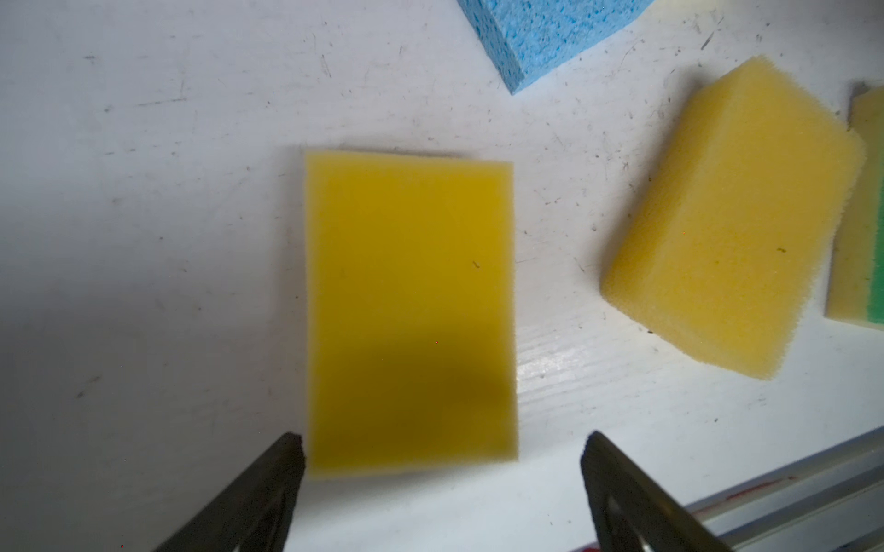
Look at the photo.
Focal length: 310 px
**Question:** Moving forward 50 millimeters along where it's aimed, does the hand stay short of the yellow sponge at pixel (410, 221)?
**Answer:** no

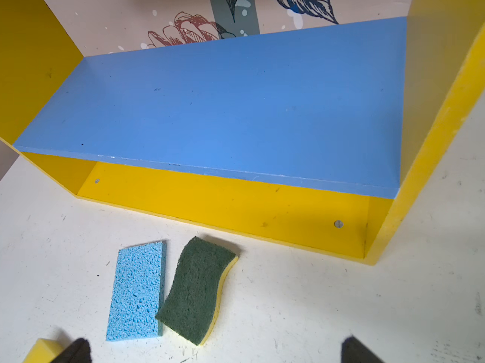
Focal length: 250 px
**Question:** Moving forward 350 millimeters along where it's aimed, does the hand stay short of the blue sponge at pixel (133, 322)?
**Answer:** no

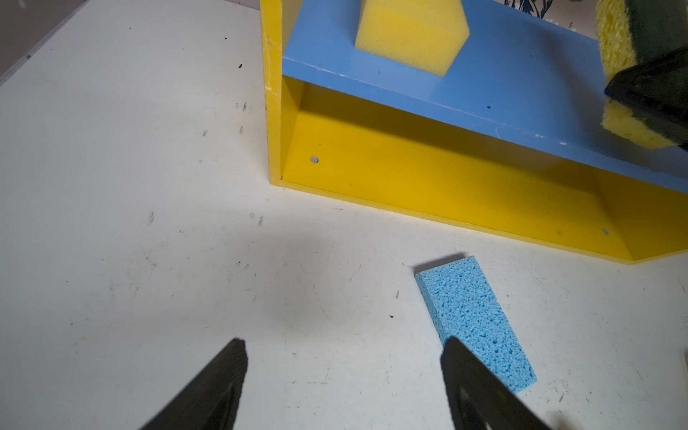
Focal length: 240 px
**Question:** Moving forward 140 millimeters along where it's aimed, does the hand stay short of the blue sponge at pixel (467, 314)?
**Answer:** no

